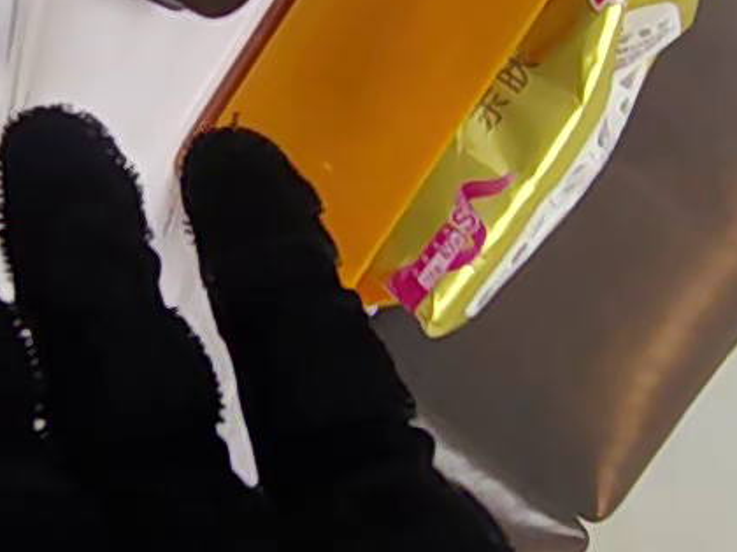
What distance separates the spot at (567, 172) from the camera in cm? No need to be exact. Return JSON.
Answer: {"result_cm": 28}
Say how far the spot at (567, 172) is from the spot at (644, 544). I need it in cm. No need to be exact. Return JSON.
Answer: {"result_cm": 38}
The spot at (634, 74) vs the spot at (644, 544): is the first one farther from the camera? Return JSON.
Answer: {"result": false}
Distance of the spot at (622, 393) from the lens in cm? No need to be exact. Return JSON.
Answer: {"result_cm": 61}
